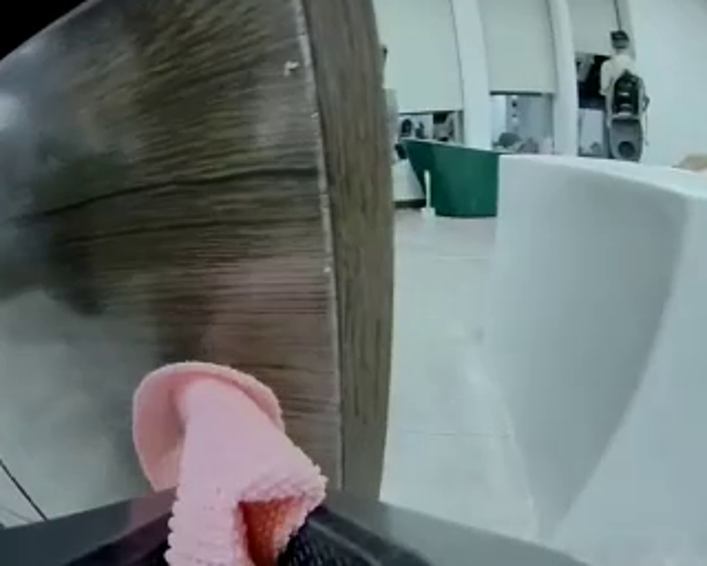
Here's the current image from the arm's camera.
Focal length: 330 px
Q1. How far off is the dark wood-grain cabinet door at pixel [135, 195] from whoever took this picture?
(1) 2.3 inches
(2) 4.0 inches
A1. 2

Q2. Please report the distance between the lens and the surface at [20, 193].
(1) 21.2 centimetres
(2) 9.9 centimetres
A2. 2

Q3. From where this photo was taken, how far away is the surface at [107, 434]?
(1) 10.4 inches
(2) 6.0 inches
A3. 2

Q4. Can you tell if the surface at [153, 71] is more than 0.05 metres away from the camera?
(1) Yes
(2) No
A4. 1

